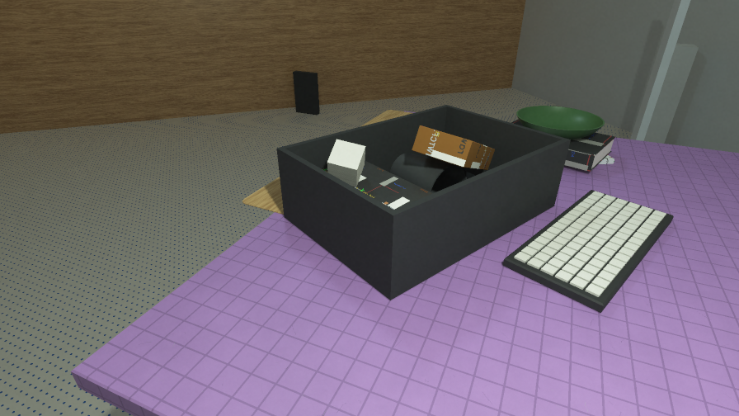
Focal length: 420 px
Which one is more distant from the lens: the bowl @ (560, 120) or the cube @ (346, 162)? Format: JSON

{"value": "bowl"}

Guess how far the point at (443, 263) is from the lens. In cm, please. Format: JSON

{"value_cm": 56.7}

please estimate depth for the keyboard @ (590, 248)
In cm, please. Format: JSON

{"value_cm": 59.3}

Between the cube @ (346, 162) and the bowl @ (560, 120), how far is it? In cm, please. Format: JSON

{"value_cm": 62.1}

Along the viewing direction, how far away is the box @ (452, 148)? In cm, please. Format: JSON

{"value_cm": 61.0}

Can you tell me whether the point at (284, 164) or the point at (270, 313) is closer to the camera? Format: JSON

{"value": "point at (270, 313)"}

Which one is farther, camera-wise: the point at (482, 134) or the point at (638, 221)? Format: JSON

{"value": "point at (482, 134)"}

